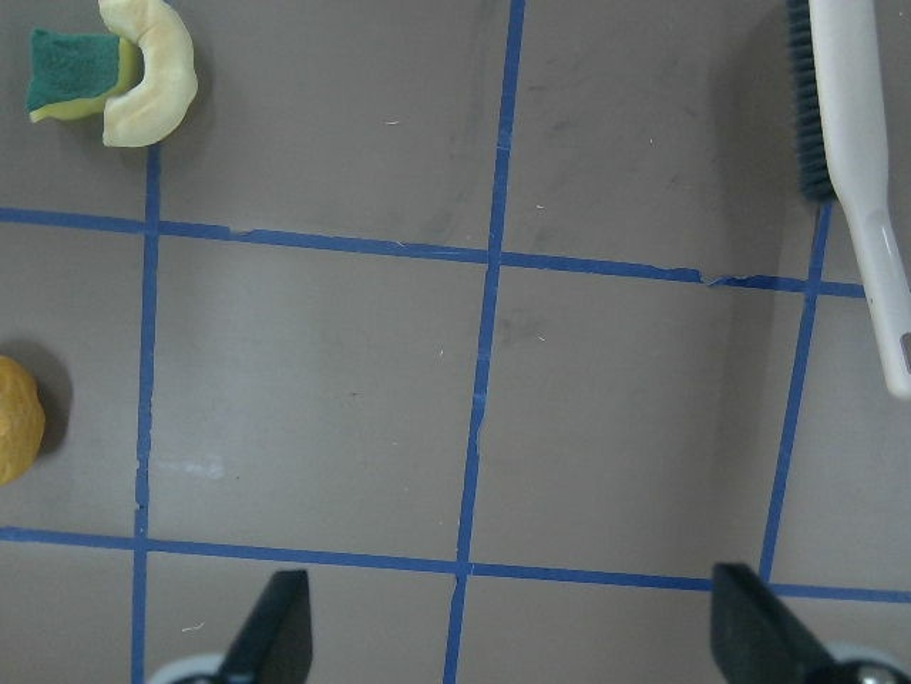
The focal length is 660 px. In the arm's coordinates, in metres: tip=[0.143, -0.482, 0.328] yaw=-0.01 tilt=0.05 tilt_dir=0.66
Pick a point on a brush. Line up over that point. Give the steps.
Brush: pixel (854, 143)
Going straight down, the gripper lands at: (461, 390)
Gap right in the picture ≈ 0.252 m
Gap up in the picture ≈ 0.162 m
Picture right, in the arm's axes = (cos(yaw), sin(yaw)) = (cos(-0.01), sin(-0.01)) = (1.000, -0.010)
Picture up, in the arm's axes = (-sin(yaw), cos(yaw)) = (0.010, 1.000)
Move = gap right × picture right + gap up × picture up = 0.252 × (1.000, -0.010) + 0.162 × (0.010, 1.000) = (0.254, 0.159) m
Goal = tip + move = (0.143, -0.482) + (0.254, 0.159) = (0.397, -0.323) m
Distance to move = √(0.254² + 0.159²) = 0.300 m
Lined up to begin with (within 0.02 m)? 0.300 ≥ 0.02, so no
